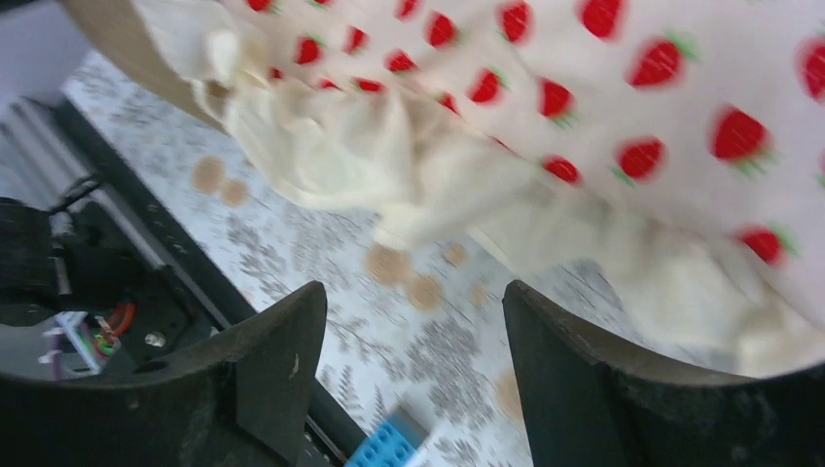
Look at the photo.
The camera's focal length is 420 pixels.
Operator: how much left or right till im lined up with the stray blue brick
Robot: 0.019 metres left
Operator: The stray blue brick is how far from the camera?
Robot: 0.287 metres
